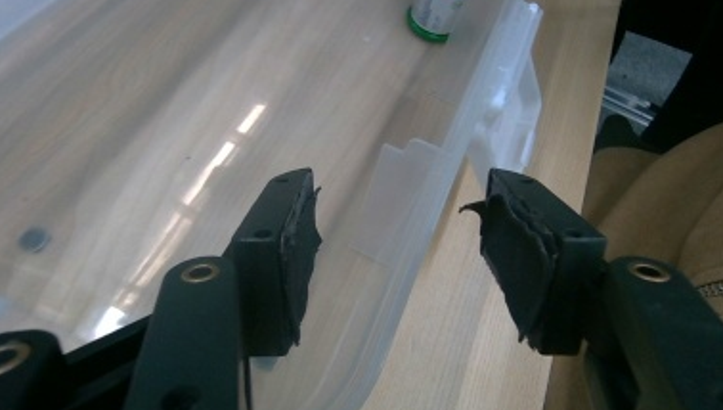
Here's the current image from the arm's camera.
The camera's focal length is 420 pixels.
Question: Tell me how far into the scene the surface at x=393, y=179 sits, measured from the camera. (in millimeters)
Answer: Estimated at 143 mm.

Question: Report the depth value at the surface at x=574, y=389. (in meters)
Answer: Maybe 0.223 m.

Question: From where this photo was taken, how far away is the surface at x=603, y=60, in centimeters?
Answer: I'd say 31.2 cm.

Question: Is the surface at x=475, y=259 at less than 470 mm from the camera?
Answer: yes

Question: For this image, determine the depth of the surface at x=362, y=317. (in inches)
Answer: Maybe 7.9 in.

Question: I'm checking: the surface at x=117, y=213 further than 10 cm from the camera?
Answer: yes

